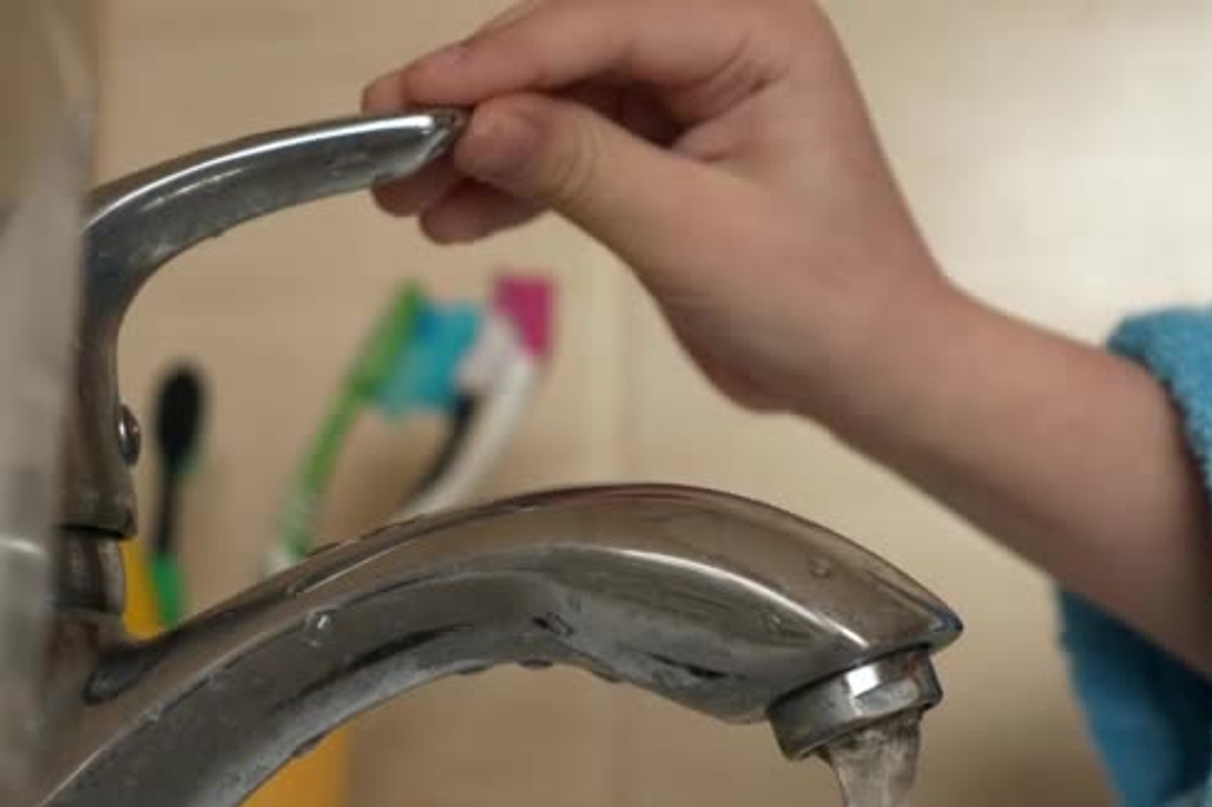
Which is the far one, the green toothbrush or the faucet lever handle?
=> green toothbrush
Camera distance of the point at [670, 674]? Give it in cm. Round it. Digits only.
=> 48
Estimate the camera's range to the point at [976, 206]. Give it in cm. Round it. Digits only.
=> 79
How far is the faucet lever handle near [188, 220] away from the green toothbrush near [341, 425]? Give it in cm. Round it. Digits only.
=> 27
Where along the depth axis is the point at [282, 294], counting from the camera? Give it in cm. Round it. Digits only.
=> 82
